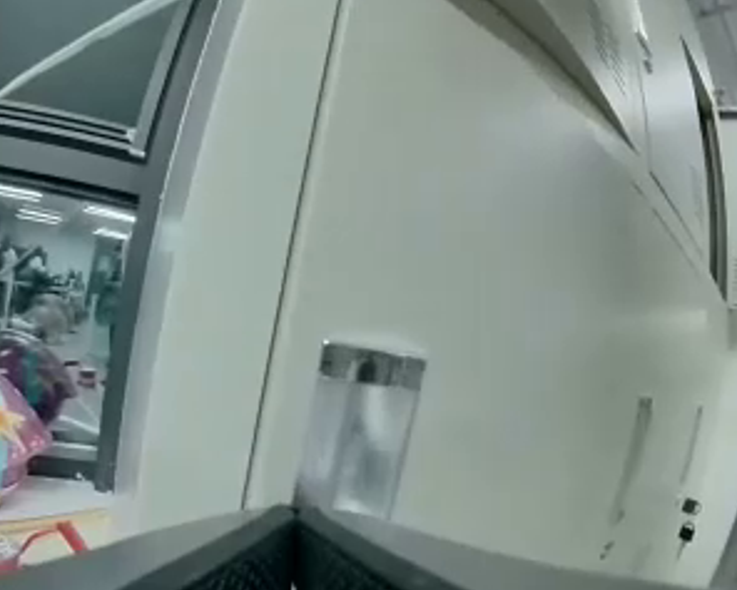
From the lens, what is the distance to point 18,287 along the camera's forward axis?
1.966 ft

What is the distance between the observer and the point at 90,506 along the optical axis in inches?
19.32

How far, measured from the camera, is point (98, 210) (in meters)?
0.662

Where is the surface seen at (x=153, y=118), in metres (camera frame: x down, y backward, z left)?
(-0.380, -0.663, 0.428)

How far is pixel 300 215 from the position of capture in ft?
0.348

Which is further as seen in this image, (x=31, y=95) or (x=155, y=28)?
(x=155, y=28)

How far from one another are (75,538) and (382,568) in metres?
0.441

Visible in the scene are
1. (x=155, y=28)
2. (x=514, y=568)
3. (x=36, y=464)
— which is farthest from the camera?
(x=155, y=28)

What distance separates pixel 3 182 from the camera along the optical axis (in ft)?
1.723

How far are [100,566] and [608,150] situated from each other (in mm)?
317

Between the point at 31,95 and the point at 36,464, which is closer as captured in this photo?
the point at 36,464

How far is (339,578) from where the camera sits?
0.258 ft

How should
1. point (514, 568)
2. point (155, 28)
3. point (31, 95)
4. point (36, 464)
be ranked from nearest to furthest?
point (514, 568)
point (36, 464)
point (31, 95)
point (155, 28)

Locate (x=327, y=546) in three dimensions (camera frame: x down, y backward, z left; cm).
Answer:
(6.4, -8.4, 0.8)

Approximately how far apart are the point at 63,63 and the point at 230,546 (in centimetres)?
109.3

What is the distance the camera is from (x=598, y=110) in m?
0.227

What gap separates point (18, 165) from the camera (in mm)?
520

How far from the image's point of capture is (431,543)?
0.083 m

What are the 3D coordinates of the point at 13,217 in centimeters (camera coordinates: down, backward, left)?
(-18.3, -56.4, 72.2)

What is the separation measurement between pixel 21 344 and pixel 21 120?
0.497 metres

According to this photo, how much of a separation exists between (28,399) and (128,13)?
2.732ft

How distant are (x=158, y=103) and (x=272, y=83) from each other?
772 mm
